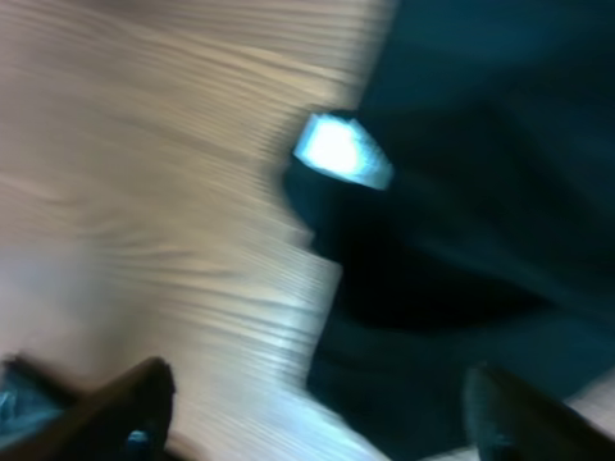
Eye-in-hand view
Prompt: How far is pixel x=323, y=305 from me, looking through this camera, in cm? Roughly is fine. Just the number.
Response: 31

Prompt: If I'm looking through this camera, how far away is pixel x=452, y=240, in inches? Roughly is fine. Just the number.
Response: 10

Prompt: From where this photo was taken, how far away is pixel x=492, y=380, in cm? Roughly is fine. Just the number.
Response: 8

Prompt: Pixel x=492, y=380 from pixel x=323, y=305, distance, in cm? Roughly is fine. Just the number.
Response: 23

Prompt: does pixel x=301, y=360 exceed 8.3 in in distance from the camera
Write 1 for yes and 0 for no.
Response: 1

